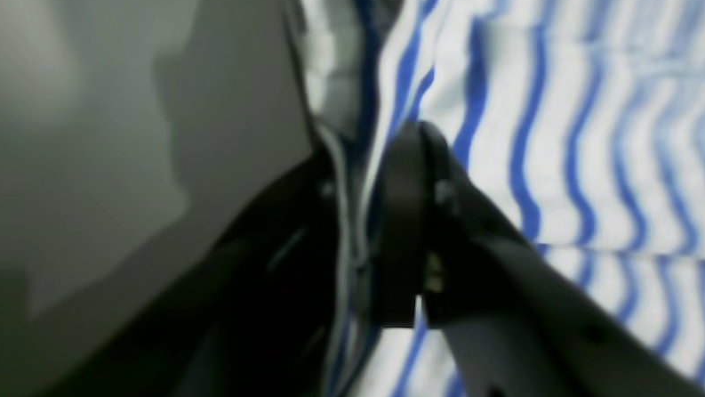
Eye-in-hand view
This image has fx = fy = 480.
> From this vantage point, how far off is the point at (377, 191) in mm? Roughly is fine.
Approx. 98 mm.
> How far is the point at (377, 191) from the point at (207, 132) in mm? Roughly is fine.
Approx. 57 mm.
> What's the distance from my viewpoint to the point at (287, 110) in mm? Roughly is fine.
Approx. 134 mm.
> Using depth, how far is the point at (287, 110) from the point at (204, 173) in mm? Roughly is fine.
Approx. 28 mm.
